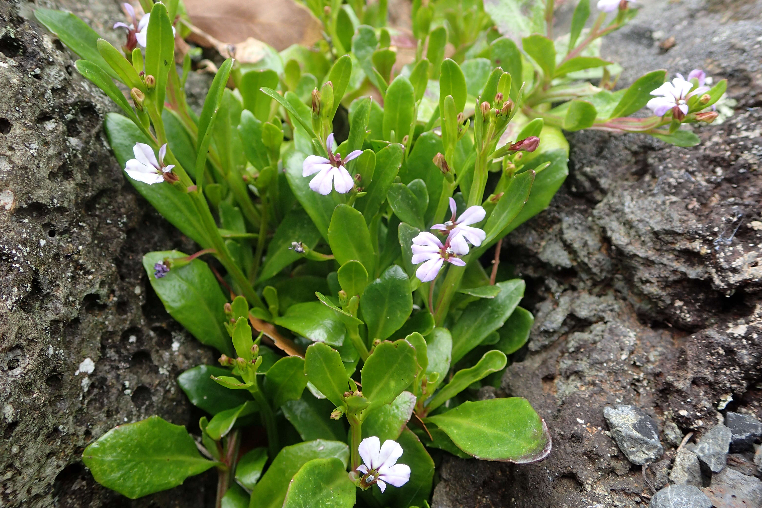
0.05 m of clearance, enough for the green leaf seen at (145, 458)? yep
Whats the length of the green leaf seen at (145, 458)
Roughly is fine. Use a full sentence. Based on the photo, the length of the green leaf seen at (145, 458) is estimated at 0.04 m.
How long is the pale purple flower seen at (675, 96)? Roughly is fine. Use a full sentence. Judging from the image, the pale purple flower seen at (675, 96) is about 0.02 m long.
i wonder if the pale purple flower seen at (675, 96) is wider than 0.024 m nope
What is the distance between the green leaf seen at (145, 458) and the gray rock seen at (634, 433), measured point to point? Roughly is fine. Use a full sentence. A string stretched from the green leaf seen at (145, 458) to the gray rock seen at (634, 433) would measure 0.15 m.
Distance of the green leaf seen at (145, 458) from the lens? Roughly is fine. Use a full sentence. The distance between the lens and the green leaf seen at (145, 458) is 0.18 m.
What does the gray rock seen at (634, 433) measure lengthwise? Roughly is fine. Use a full sentence. Tip to tip, the gray rock seen at (634, 433) measures about 0.02 m.
